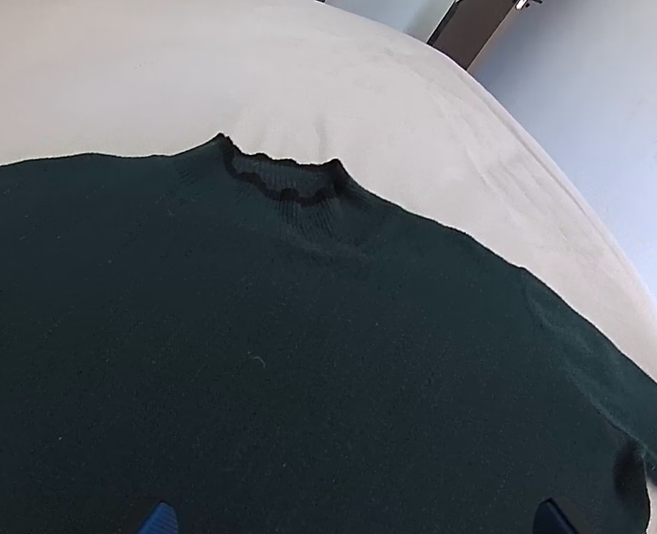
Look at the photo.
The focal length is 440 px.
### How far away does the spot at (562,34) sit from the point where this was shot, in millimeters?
1596 millimeters.

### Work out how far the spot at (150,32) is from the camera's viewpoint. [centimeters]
48.8 centimeters.

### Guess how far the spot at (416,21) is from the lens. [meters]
3.270 meters.

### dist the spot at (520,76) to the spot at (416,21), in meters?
1.886 meters.

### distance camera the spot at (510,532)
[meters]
0.166 meters.

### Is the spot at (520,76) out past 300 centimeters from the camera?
No.

